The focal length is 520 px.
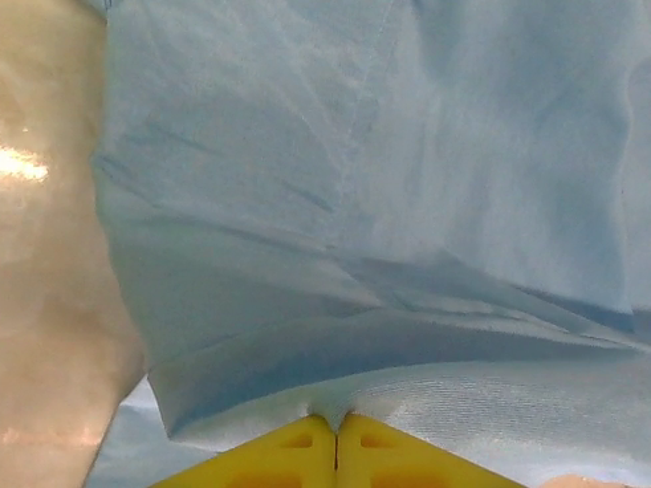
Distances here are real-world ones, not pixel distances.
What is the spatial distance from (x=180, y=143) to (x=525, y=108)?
16.4 centimetres

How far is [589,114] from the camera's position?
263 millimetres

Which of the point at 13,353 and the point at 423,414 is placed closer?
the point at 423,414

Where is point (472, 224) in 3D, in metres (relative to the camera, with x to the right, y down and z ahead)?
(0.072, -0.009, 0.254)

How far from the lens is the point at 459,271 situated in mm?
254

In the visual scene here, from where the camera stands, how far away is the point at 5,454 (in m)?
0.195

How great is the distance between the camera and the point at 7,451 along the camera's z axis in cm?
19.5

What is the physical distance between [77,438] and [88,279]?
64 millimetres

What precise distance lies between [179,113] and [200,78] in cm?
1.5

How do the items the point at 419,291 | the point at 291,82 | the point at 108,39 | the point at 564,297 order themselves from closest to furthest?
the point at 108,39 < the point at 291,82 < the point at 419,291 < the point at 564,297

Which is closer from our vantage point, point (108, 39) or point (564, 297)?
point (108, 39)

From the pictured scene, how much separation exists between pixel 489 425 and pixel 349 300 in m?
0.091

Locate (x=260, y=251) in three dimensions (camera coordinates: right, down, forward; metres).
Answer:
(-0.026, 0.003, 0.213)

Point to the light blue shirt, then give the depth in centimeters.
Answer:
(448,167), 24.4 centimeters

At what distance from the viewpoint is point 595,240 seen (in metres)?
0.280

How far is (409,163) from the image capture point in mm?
236

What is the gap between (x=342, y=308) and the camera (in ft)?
0.733

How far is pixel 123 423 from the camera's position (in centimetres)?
21.1
